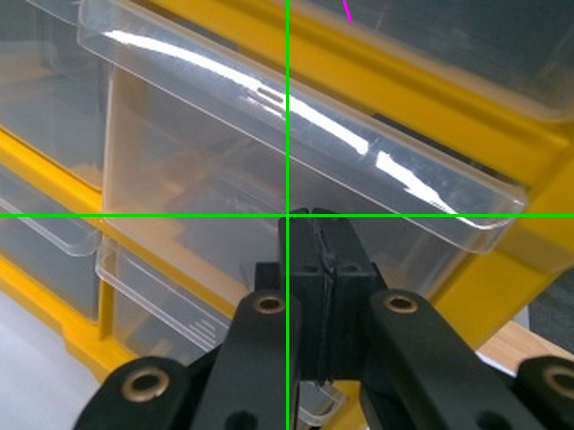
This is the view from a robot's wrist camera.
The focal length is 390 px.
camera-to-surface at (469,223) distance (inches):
3.5
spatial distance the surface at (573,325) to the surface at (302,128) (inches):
67.3
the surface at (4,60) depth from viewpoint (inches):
5.9
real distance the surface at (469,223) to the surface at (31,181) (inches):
6.8
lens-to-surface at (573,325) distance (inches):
55.4
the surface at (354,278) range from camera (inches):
3.2
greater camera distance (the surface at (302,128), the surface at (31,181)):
surface at (31,181)
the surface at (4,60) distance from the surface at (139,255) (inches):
3.7
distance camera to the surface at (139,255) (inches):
6.1
